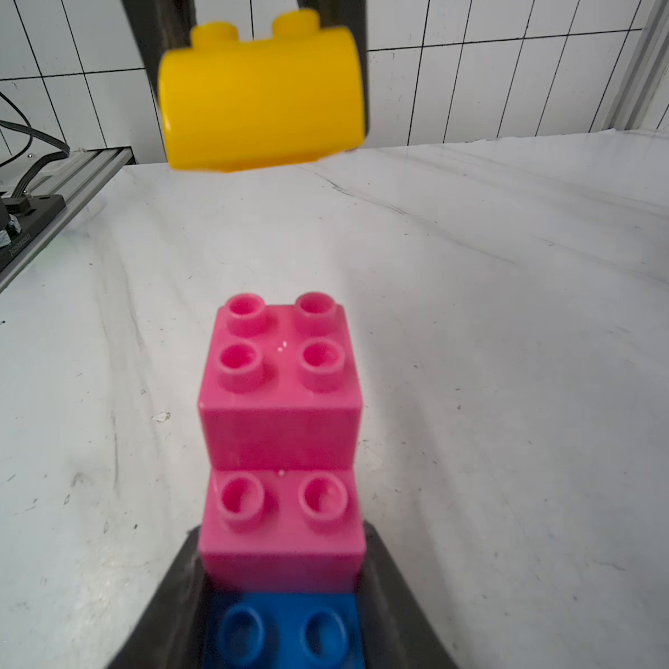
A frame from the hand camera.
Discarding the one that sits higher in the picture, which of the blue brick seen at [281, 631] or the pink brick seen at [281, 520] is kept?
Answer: The blue brick
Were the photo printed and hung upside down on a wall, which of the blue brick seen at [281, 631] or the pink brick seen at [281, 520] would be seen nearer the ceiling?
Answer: The blue brick
